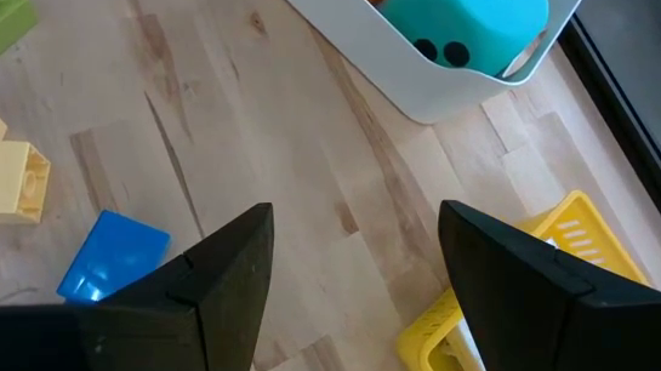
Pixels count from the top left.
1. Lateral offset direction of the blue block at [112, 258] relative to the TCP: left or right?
Left
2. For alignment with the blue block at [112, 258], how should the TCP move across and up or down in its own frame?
Left 0.104 m; down 0.045 m
